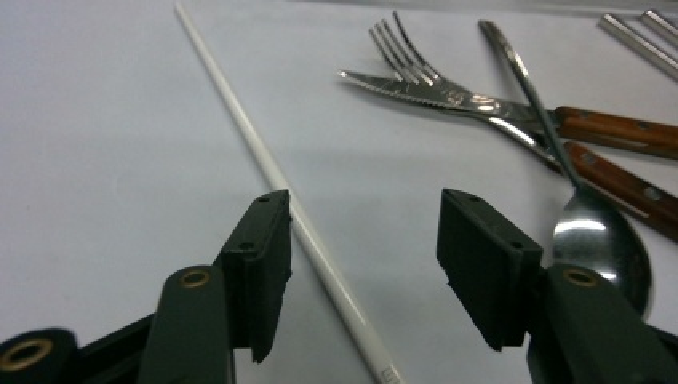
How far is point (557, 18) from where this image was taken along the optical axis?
0.735 feet

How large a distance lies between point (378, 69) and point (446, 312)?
125mm

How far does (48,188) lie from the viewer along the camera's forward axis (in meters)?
0.130

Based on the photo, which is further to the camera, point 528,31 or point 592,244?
point 528,31

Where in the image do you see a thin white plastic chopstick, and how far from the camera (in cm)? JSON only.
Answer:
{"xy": [272, 172], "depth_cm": 14.3}

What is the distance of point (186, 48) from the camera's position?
0.178 m

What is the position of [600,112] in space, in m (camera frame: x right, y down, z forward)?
(0.125, -0.038, 0.165)

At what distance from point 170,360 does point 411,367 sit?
0.085 metres

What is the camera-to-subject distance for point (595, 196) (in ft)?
0.433

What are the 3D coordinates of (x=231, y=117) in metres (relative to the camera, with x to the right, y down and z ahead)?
(-0.049, -0.034, 0.156)

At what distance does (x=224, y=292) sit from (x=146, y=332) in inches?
0.60

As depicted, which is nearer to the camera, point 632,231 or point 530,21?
point 632,231

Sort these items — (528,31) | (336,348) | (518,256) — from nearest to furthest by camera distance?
1. (518,256)
2. (336,348)
3. (528,31)

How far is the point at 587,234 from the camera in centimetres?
12.6

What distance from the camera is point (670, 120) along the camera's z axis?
0.596ft

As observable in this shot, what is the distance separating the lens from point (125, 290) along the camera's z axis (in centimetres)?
11.4

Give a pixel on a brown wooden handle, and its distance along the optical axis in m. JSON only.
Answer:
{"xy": [608, 128], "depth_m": 0.160}

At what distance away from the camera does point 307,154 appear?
0.150 m

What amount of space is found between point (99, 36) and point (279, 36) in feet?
0.298
